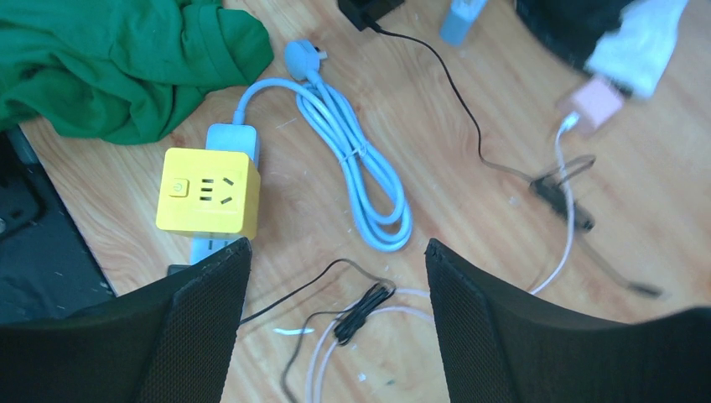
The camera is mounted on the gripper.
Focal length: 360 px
- How far left or right of the fingertips is the pink socket block?
1. 246 millimeters to the left
2. 246 millimeters to the right
- 2. 246 millimeters to the right
- Work out how far the gripper fingertips are from the yellow cube socket.
1. 72 millimeters
2. 101 millimeters
3. 51 millimeters
4. 142 millimeters
- 4. 142 millimeters
- how far away is the green cloth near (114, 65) from the camera in this shot
1. 182 millimeters
2. 313 millimeters
- 2. 313 millimeters
- Estimate how far the green cloth sits to the left or right of the gripper tips.
1. 203 millimeters to the left
2. 203 millimeters to the right
- 1. 203 millimeters to the left
- Is the pink socket block beyond where the jaws end up after a 300 millimeters advance along their pointing direction?
1. Yes
2. No
- 2. No
